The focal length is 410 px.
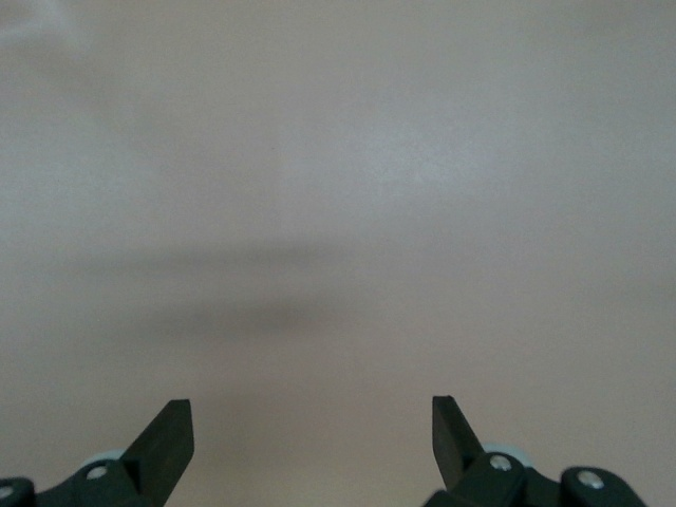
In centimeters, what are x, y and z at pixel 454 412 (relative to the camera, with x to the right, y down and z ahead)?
(3.8, 5.2, 13.5)

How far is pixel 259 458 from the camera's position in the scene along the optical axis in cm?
65.0

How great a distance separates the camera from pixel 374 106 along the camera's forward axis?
0.577 metres

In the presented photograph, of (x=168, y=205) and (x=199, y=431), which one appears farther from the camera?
(x=199, y=431)

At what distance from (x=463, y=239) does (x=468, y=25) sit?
296mm

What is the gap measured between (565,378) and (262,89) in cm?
62.5

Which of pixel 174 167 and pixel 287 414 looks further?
pixel 287 414

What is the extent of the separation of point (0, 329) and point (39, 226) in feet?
0.574

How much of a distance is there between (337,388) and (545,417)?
0.327 m

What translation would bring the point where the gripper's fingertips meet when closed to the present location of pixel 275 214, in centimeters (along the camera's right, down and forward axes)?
(-8.5, -11.9, 43.6)

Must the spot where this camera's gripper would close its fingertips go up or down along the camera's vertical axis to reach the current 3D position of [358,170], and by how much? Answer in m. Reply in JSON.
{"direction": "up", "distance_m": 0.182}

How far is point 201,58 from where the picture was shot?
57.3 centimetres

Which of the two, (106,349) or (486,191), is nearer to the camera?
(486,191)

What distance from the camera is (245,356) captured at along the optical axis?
628 millimetres

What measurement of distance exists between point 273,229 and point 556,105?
44.0 centimetres

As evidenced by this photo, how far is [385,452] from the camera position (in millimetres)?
643

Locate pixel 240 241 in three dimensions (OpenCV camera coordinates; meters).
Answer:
(-0.149, -0.020, 0.605)

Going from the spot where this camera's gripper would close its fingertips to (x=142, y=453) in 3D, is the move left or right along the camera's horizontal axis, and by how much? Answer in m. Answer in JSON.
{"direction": "left", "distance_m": 0.045}

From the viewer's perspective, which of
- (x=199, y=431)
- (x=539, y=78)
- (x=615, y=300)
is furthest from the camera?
(x=199, y=431)

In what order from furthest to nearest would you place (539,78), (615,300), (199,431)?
1. (199,431)
2. (615,300)
3. (539,78)

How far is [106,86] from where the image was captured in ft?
1.905

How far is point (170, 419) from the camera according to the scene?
13.4cm

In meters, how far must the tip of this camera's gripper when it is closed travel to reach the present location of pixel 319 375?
0.483

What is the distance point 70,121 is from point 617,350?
2.893ft

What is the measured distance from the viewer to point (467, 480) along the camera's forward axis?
4.18 inches

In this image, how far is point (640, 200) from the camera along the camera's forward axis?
0.586 metres

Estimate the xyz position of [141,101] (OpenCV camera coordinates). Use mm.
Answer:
(-287, -220, 583)
